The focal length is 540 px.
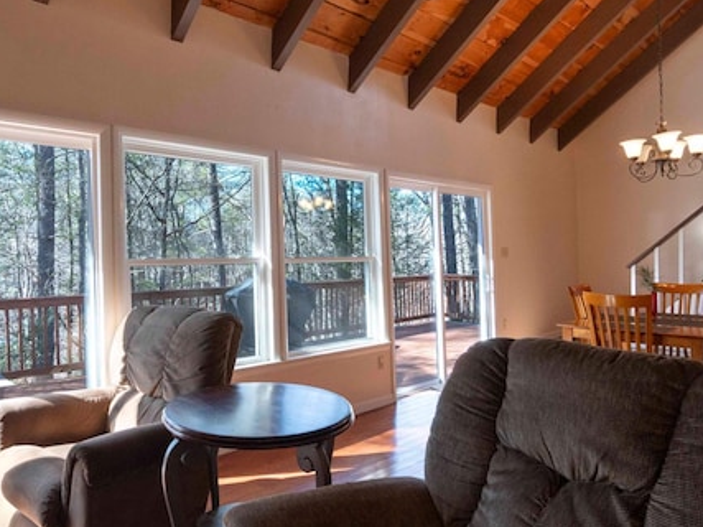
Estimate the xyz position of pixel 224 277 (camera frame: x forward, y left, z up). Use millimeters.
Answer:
(3660, 881, -96)

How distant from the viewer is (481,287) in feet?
19.7

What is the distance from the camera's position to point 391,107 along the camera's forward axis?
481 cm

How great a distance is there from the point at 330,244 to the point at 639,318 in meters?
2.16

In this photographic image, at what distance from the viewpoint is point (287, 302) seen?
13.1ft

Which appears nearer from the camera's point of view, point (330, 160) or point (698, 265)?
point (330, 160)

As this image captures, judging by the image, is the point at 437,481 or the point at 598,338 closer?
the point at 437,481

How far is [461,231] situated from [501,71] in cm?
159

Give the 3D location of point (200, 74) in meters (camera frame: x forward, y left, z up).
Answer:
(3.40, 0.99, 1.22)

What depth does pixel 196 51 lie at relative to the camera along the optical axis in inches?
133

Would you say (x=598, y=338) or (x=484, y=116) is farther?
(x=484, y=116)

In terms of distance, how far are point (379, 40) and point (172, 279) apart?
2.36 m

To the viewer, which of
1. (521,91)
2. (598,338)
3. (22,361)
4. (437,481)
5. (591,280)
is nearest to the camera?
(437,481)

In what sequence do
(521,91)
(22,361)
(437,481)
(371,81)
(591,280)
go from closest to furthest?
1. (437,481)
2. (22,361)
3. (371,81)
4. (521,91)
5. (591,280)

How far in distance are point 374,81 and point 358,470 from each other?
3.11m

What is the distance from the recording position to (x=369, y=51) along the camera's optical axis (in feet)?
13.8

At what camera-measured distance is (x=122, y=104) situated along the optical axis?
9.86 ft

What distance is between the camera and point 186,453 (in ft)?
5.77

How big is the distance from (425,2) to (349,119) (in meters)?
1.04

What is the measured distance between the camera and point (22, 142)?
271 cm

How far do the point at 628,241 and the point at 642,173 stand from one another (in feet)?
2.75

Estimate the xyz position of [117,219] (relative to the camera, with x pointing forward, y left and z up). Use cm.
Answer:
(298, 135, 25)

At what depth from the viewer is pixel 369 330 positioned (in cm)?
474
